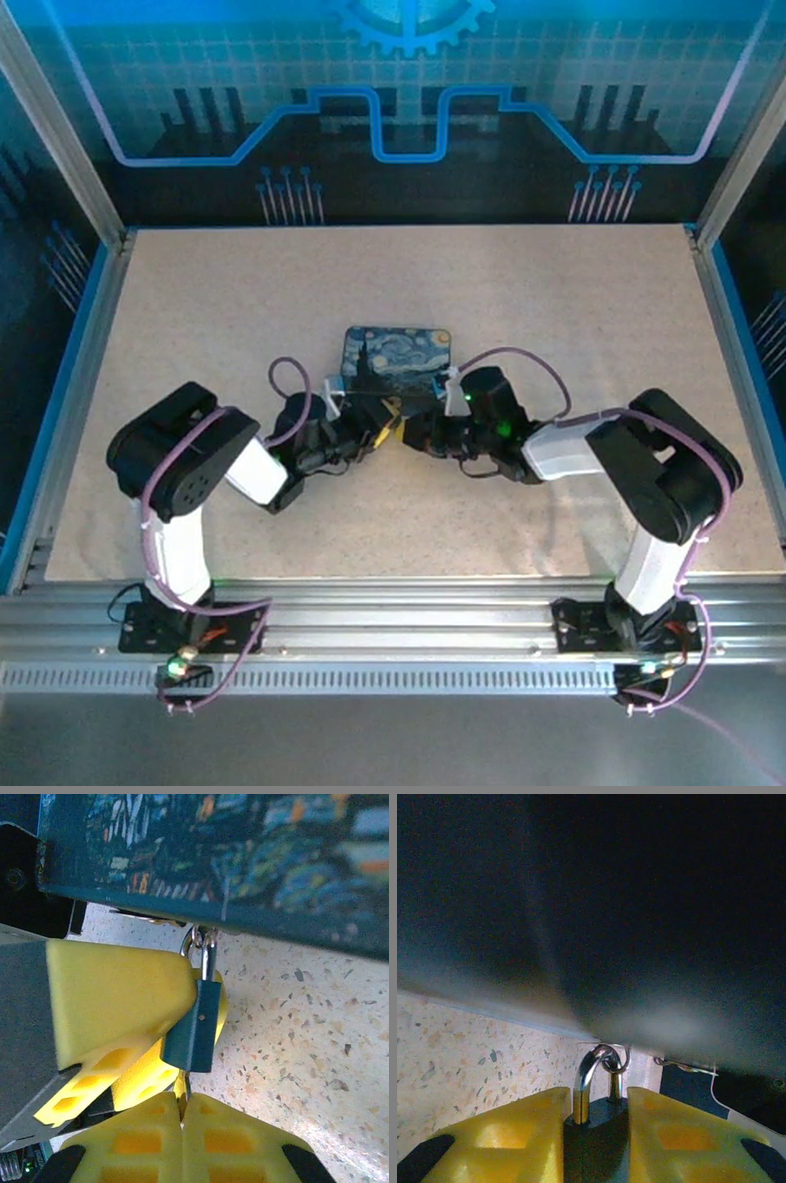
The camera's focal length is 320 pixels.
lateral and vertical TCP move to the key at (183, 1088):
right 0.0 in, then up 0.2 in
